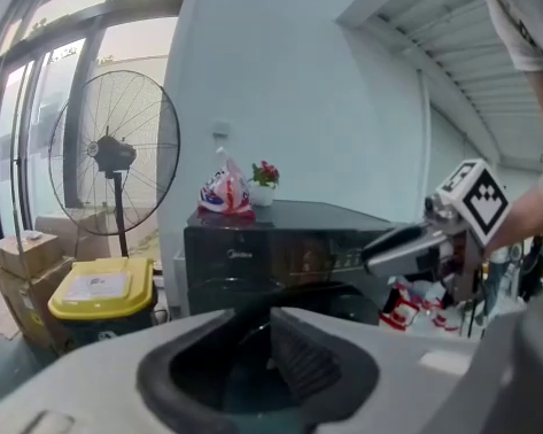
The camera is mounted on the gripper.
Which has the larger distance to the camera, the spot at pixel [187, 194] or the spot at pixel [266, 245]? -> The spot at pixel [187, 194]
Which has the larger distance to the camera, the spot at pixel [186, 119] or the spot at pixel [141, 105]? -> The spot at pixel [186, 119]
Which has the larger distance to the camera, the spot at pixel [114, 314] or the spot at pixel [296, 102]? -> The spot at pixel [296, 102]
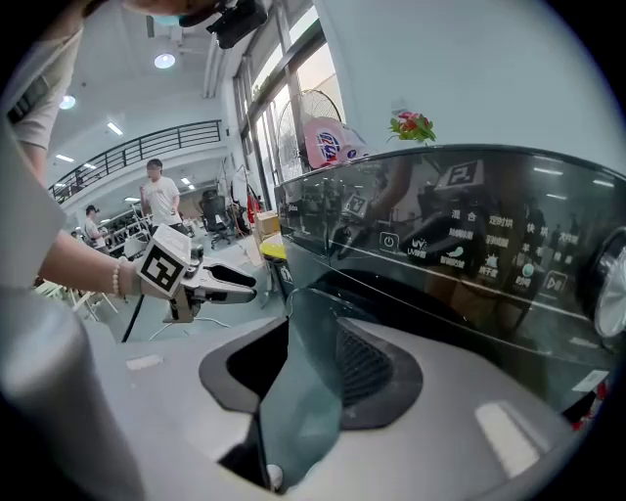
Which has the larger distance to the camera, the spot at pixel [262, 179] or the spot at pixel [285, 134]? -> The spot at pixel [262, 179]
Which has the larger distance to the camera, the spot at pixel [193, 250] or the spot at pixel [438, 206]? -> The spot at pixel [193, 250]
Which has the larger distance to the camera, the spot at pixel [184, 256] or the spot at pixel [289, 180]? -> The spot at pixel [289, 180]
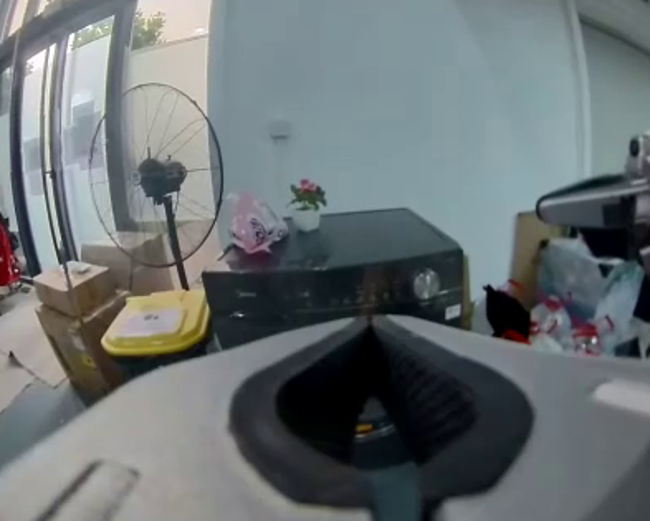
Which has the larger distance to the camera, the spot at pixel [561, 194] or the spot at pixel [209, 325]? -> The spot at pixel [209, 325]
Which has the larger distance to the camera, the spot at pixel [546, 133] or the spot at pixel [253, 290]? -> The spot at pixel [546, 133]
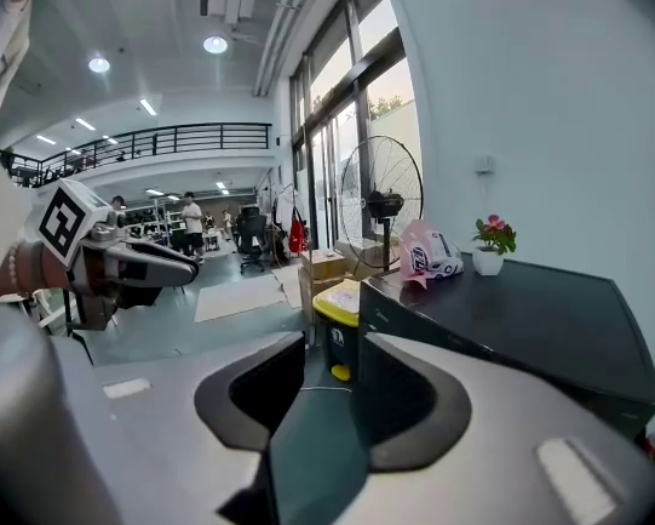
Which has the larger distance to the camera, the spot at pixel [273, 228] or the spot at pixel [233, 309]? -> The spot at pixel [273, 228]
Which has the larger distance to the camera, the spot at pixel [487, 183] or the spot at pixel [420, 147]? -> The spot at pixel [420, 147]
